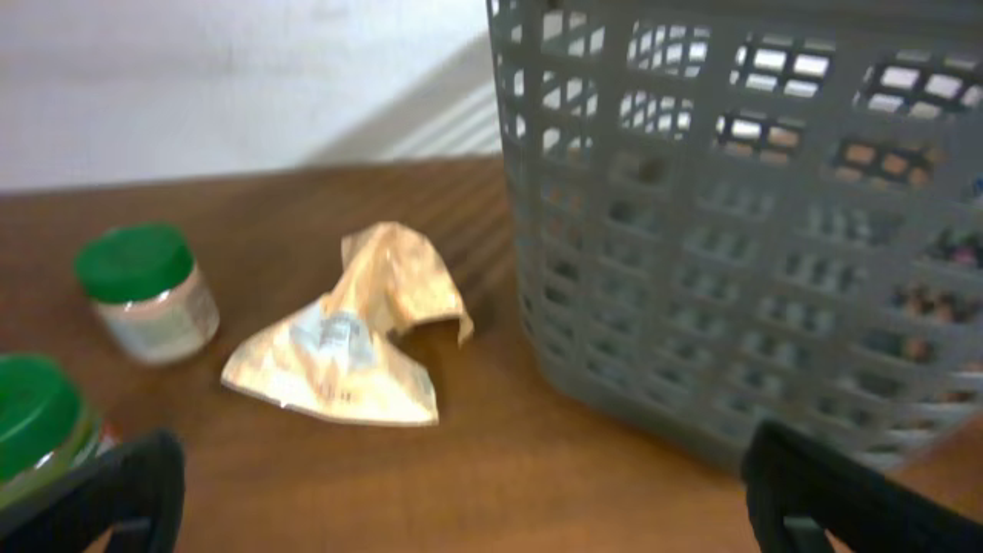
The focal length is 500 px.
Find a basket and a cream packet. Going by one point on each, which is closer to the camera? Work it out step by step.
Basket: pixel (817, 125), depth ~ 15.3 cm
Cream packet: pixel (318, 366), depth ~ 30.5 cm
Depths: 15.3 < 30.5
Closer: basket
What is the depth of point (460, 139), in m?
0.627
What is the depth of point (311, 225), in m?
0.510
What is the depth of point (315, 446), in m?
0.313
